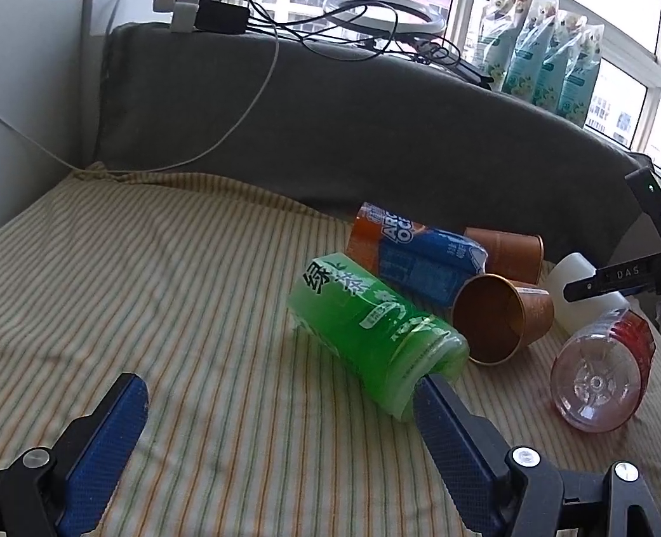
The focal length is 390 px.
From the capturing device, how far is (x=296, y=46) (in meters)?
0.40

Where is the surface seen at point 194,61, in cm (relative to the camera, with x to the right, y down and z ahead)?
(-15.8, -25.3, 40.6)

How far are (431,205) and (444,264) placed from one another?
0.20m

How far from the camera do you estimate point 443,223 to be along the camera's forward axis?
516 millimetres

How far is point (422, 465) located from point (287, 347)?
4.85 inches

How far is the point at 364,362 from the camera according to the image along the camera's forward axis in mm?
225

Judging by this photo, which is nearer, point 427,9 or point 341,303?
point 341,303

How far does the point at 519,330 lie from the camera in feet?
0.98

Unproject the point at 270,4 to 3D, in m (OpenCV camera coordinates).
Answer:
(-0.161, -0.830, 1.016)

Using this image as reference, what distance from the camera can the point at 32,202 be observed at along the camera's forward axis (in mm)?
375

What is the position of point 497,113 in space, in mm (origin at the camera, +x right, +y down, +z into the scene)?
(220, -196, 444)

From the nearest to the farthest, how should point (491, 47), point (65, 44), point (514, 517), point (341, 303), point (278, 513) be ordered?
point (514, 517), point (278, 513), point (341, 303), point (65, 44), point (491, 47)

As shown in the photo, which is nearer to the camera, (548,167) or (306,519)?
(306,519)

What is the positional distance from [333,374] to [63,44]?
1.638ft

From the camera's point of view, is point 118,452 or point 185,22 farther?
point 185,22

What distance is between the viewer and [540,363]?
313mm

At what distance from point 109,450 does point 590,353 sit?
29.6 cm

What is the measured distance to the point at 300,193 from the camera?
1.594ft

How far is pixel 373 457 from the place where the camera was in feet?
0.68

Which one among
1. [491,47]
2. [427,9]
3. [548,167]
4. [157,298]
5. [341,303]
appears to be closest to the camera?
[341,303]

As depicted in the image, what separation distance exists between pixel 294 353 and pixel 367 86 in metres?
0.33

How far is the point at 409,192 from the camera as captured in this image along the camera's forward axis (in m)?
0.49

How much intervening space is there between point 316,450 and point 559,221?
0.50 meters
